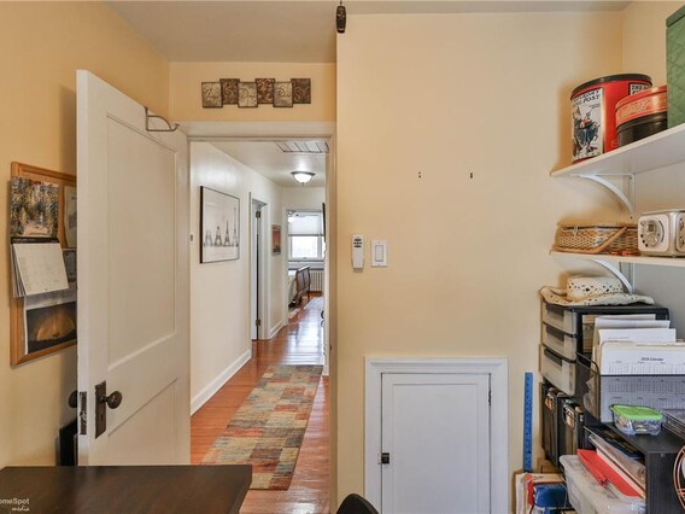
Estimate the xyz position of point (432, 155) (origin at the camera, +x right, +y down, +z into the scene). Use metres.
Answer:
(0.39, -0.44, 1.61)

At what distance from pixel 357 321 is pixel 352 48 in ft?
3.86

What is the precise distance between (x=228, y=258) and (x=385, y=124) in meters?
2.71

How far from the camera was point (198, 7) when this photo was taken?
1.57 meters

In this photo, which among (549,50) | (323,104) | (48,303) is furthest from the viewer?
(323,104)

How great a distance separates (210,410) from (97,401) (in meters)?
2.10

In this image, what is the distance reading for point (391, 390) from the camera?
1.62 meters

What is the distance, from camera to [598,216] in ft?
5.16

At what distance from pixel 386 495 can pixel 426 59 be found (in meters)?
1.88

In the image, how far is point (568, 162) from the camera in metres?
1.57

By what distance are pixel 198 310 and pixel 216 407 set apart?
84 cm

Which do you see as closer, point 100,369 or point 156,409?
point 100,369

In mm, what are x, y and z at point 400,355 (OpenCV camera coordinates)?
(258, 428, 1625)

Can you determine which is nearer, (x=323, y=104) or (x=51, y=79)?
(x=51, y=79)

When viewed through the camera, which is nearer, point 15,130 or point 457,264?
point 15,130

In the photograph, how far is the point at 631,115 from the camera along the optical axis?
110 cm

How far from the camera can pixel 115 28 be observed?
5.31ft

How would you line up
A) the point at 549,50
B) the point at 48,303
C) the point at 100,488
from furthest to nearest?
the point at 549,50, the point at 48,303, the point at 100,488

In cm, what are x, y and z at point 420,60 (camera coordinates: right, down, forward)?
(34, -84, 160)

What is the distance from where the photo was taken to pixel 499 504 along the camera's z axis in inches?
62.2

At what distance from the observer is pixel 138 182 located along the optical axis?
155 centimetres

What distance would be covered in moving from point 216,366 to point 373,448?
7.81 ft

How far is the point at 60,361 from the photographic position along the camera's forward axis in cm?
135
